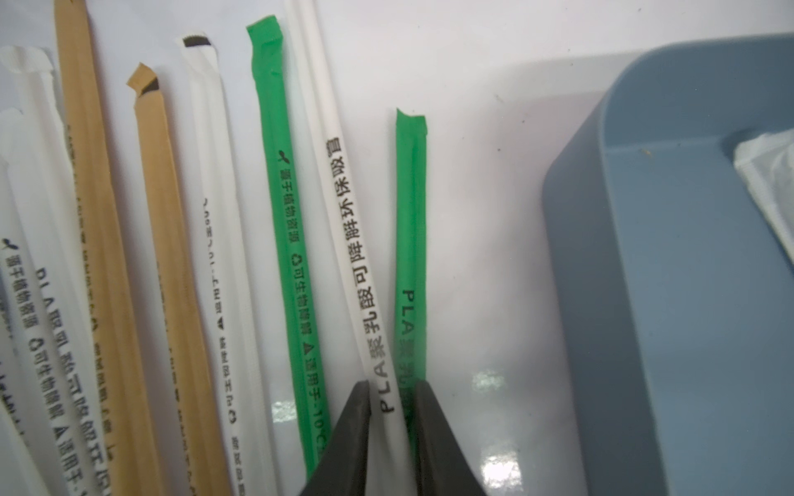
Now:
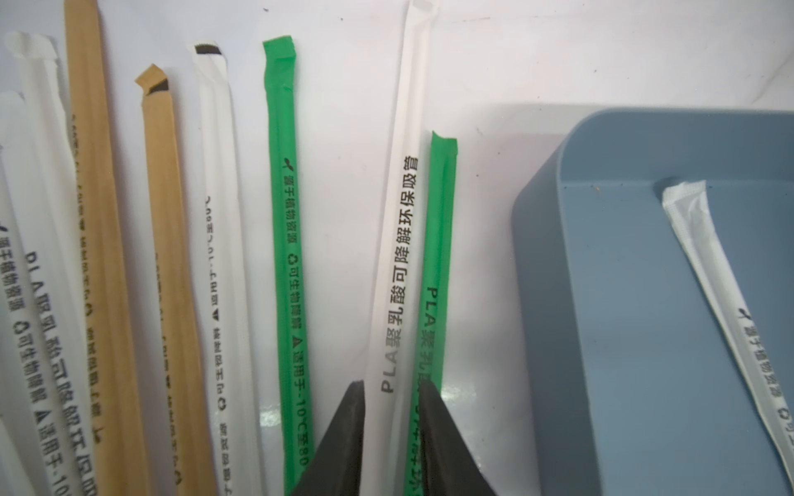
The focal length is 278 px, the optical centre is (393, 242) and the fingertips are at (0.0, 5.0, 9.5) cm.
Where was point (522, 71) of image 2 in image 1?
[548, 20]
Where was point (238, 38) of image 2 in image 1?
[226, 26]
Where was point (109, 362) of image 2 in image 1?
[117, 377]
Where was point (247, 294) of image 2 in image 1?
[252, 299]
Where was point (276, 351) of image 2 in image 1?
[287, 358]
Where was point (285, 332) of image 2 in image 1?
[295, 338]
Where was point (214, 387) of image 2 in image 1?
[223, 398]
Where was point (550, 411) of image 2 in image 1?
[601, 421]
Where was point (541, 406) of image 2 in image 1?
[587, 415]
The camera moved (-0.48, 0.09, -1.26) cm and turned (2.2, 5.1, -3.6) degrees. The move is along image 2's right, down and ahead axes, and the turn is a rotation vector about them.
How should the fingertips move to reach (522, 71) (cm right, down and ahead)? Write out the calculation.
Same point in image 1: (548, 20)
Lens distortion: small
With the camera's turn undone = (548, 20) rotated by (-2.2, -5.1, 3.6) degrees = (525, 55)
Disparity in y = 55 - 71 = -16 px
Pixels from centre = 55 - 242 = -187 px
Depth = (focal length * move down - pixels from centre * move ahead) / disparity = (278 * 0.09 - (-187) * (-1.26)) / (-16) = (25.02 - 235.62) / (-16) = -210.6 / (-16) = 13.2 cm
Right of the camera ≈ 6.1 cm
Down from the camera ≈ -7.6 cm
Offset = (right, down, depth) - fingertips = (6.1, -7.6, 13.2) - (0.0, 5.0, 9.5) = (6.1, -12.6, 3.7) cm
Would closing now pinch that exact spot? no
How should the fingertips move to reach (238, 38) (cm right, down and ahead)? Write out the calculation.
Same point in image 1: (226, 26)
Lens distortion: small
With the camera's turn undone = (226, 26) rotated by (-2.2, -5.1, 3.6) degrees = (211, 20)
Disparity in x = 211 - 238 = -27 px
Pixels from centre = 211 - 393 = -182 px
Depth = (focal length * move right - pixels from centre * move ahead) / disparity = (278 * (-0.48) - (-182) * (-1.26)) / (-27) = (-133.44 - 229.32) / (-27) = -362.76 / (-27) = 13.4 cm
Right of the camera ≈ -7.5 cm
Down from the camera ≈ -9.2 cm
Offset = (right, down, depth) - fingertips = (-7.5, -9.2, 13.4) - (0.0, 5.0, 9.5) = (-7.5, -14.2, 3.9) cm
Would closing now pinch that exact spot? no
